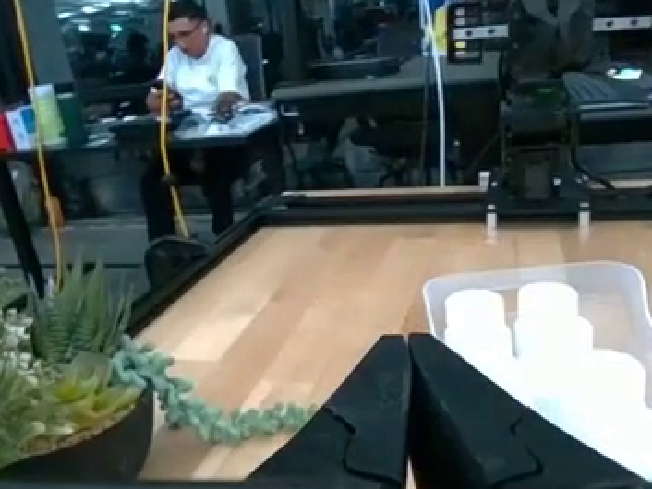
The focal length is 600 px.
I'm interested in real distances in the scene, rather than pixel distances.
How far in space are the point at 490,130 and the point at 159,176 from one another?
1.510m

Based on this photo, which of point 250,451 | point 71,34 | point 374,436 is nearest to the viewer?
point 374,436

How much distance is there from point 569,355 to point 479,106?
0.791 meters

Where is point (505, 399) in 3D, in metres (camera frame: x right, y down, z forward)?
(0.023, 0.020, 0.076)

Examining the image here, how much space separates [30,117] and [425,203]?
2005 millimetres

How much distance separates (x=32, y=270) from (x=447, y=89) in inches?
101.05

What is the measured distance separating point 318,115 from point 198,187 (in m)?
1.216

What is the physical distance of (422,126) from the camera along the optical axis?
108.6 centimetres

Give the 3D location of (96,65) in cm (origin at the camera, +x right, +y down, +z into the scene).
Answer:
(-131.1, -102.7, 350.5)

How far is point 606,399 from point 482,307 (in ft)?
0.336

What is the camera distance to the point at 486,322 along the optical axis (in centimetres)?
34.8

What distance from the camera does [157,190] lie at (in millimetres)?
2302

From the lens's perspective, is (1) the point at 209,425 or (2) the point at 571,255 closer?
(1) the point at 209,425

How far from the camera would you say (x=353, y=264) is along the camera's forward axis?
0.658 metres

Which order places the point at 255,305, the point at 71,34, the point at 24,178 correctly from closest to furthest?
the point at 255,305
the point at 24,178
the point at 71,34

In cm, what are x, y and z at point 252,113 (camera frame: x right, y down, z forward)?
(-28.1, -50.2, 232.5)

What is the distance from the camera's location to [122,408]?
32.9cm

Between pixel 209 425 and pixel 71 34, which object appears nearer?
pixel 209 425

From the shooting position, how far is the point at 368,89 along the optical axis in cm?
110.6

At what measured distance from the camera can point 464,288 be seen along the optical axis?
0.393 m

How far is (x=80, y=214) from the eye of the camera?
388.7 centimetres

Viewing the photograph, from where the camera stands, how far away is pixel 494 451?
0.211 ft
